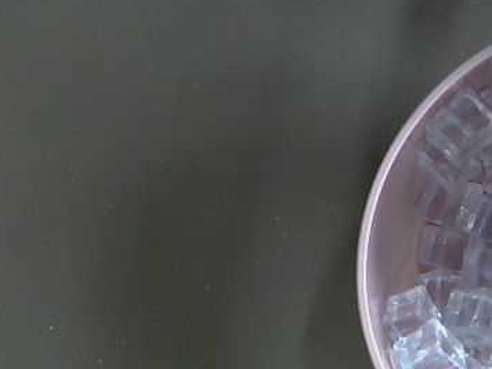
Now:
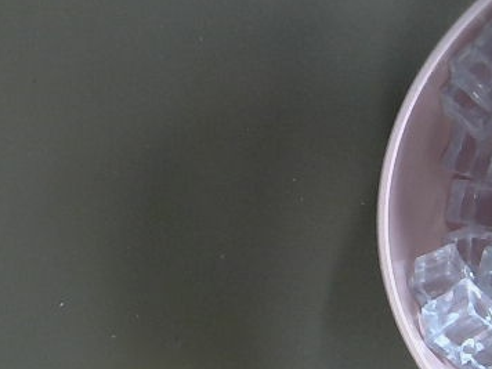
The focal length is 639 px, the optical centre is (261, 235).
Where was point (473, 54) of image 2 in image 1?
[446, 116]
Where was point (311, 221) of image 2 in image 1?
[293, 258]
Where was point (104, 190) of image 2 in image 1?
[98, 220]
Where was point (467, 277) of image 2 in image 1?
[435, 316]
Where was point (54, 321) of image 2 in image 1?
[43, 344]
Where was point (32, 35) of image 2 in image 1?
[36, 72]
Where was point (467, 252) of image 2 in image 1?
[436, 293]
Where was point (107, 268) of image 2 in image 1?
[97, 295]
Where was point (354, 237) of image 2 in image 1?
[332, 274]
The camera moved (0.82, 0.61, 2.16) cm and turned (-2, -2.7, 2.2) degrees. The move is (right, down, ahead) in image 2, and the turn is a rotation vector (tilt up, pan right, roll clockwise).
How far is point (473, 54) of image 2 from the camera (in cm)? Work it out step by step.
In image 1: (446, 116)
Lens distortion: small
With the camera's turn undone = (446, 116) rotated by (2, 2.7, -2.2) degrees = (475, 83)
Disparity in y = 83 - 54 = 29 px
Pixels from centre = 83 - 235 = -152 px
Depth = (focal length · move down - pixels from centre · move ahead) / disparity = (639 · 0.61 - (-152) · 2.16) / 29 = (389.79 - (-328.32)) / 29 = 718.11 / 29 = 24.8 cm
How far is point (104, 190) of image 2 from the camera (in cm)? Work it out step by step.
In image 1: (98, 220)
Lens distortion: small
With the camera's turn undone = (98, 220) rotated by (2, 2.7, -2.2) degrees = (129, 204)
Disparity in x = 129 - 104 = 25 px
Pixels from centre = 129 - 261 = -132 px
Depth = (focal length · move right - pixels from centre · move ahead) / disparity = (639 · 0.82 - (-132) · 2.16) / 25 = (523.98 - (-285.12)) / 25 = 809.1 / 25 = 32.4 cm
